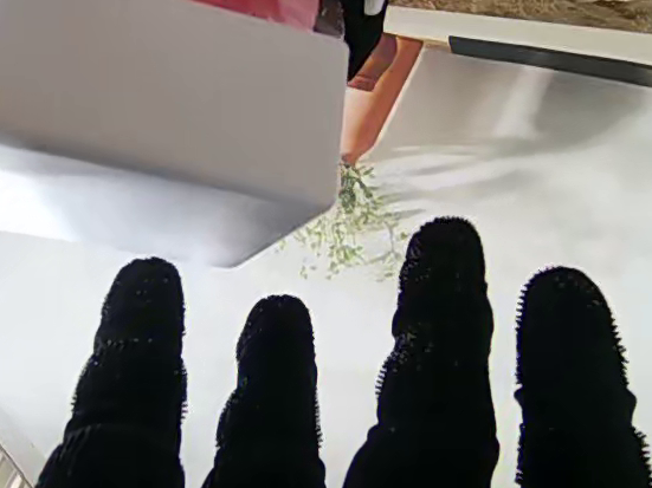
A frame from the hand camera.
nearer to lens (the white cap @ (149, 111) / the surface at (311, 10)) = white cap @ (149, 111)
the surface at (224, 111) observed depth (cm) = 9.4
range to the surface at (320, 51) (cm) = 10.5
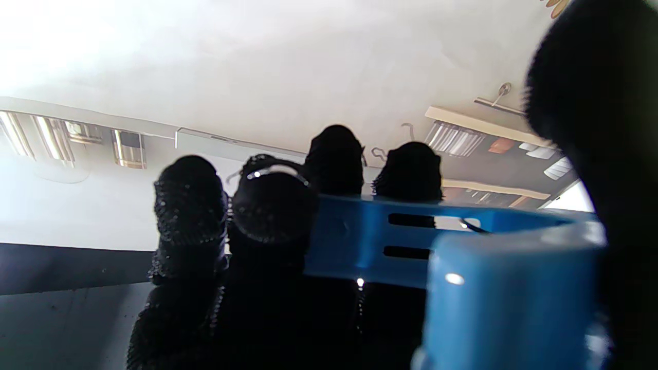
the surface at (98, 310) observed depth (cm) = 195.5
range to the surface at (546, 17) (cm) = 57.7
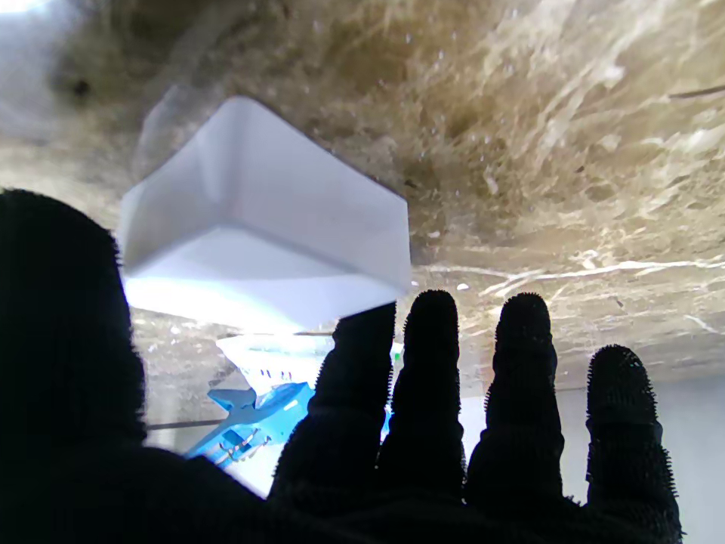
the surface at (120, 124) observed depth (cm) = 9.5
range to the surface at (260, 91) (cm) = 8.8
